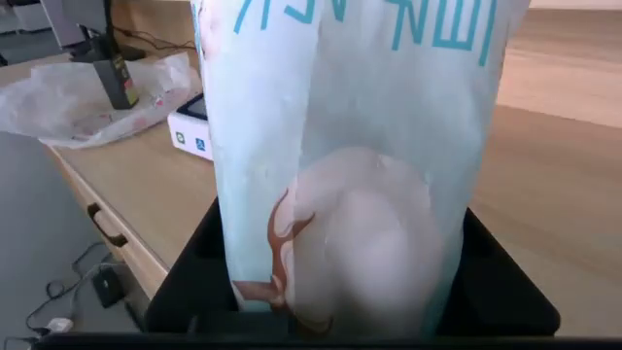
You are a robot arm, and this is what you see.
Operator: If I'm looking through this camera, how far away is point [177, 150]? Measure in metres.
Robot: That's 0.414 metres.
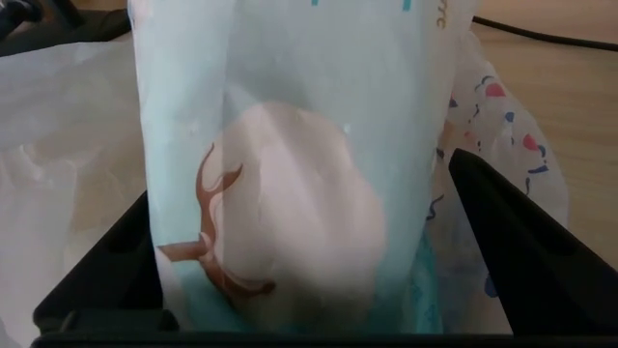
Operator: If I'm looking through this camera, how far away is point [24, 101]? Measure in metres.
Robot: That's 0.228 metres.
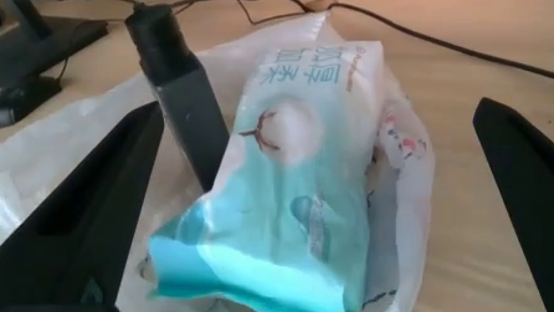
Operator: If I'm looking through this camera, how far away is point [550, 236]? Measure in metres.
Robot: That's 0.088 metres.
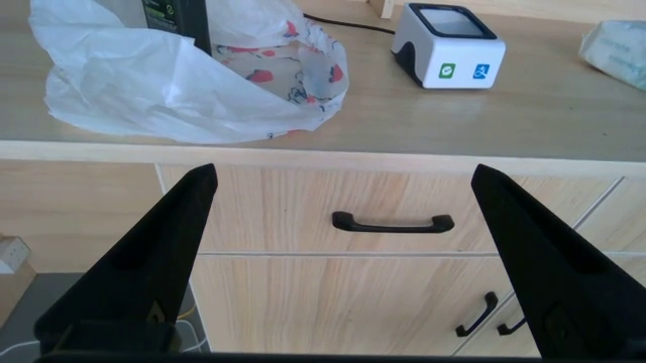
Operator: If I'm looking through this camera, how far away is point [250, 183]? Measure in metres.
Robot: That's 0.281 metres.
